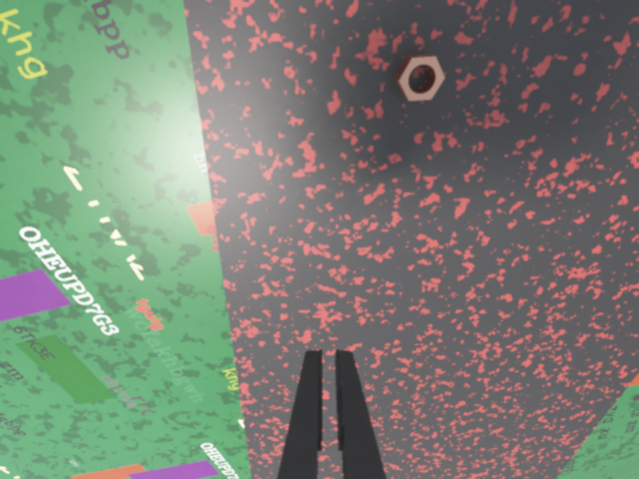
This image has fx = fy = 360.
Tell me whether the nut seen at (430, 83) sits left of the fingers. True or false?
false
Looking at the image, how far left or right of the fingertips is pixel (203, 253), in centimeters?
left 5.4 cm
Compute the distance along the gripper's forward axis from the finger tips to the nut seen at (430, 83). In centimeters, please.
around 6.5 cm
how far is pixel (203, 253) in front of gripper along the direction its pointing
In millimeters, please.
around 65 mm
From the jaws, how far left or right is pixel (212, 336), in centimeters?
left 5.8 cm
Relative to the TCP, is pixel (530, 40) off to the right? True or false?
true
